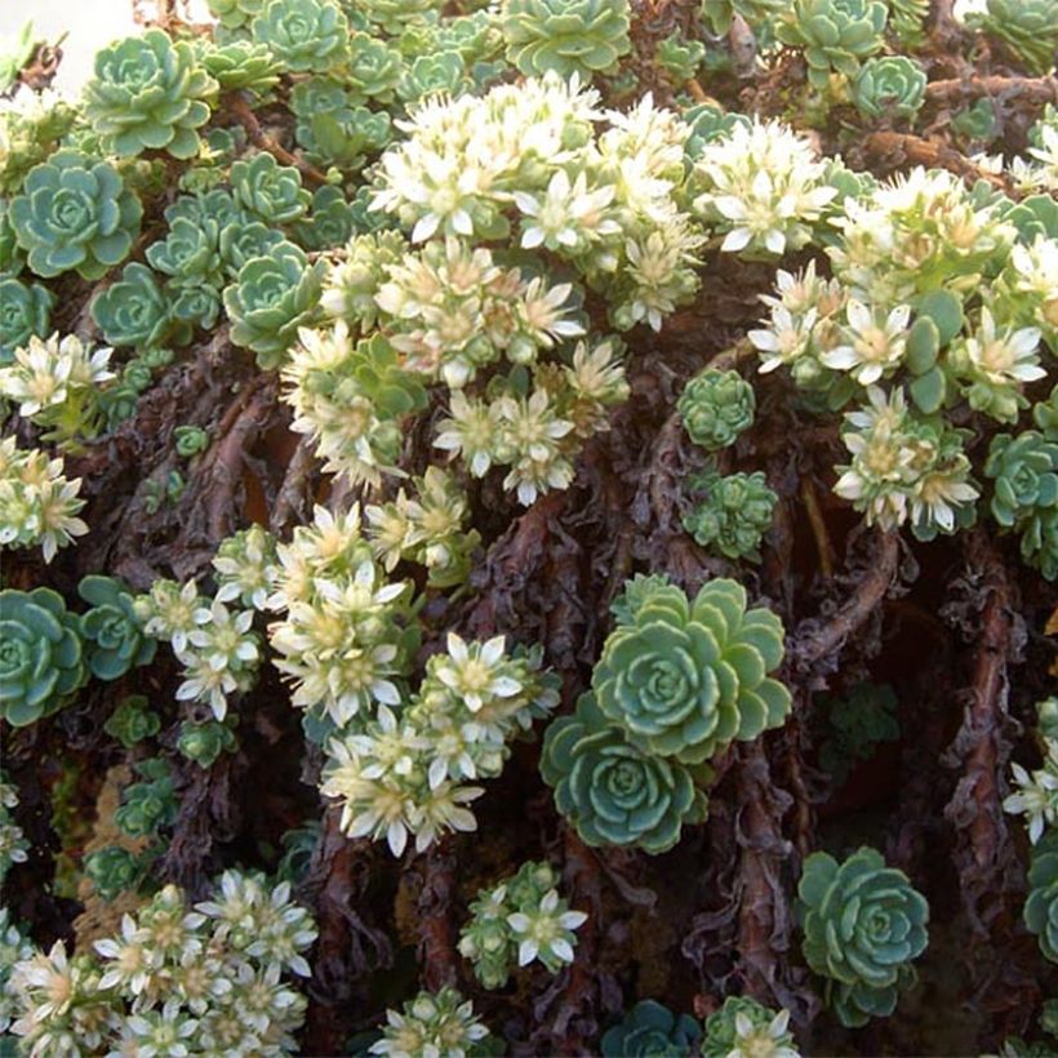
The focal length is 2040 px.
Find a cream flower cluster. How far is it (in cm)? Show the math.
Pixel: (552, 186)
Edges: (398, 124), (699, 235)
Size in pixels = √((699 - 398)² + (235 - 124)²) = 321 px
Real size ≈ 6.2 cm
Depth = focal length × real size / size in pixels = 2040 × 6.2 / 321 = 39.4 cm
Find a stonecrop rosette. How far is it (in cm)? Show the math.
Pixel: (690, 671)
Edges: (592, 687), (781, 656)
Size in pixels = √((781 - 592)² + (687 - 656)²) = 192 px
Real size ≈ 3.5 cm
Depth = focal length × real size / size in pixels = 2040 × 3.5 / 192 = 37.2 cm
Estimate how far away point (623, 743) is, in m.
0.382
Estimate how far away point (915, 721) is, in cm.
45.8
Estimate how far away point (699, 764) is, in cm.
38.3
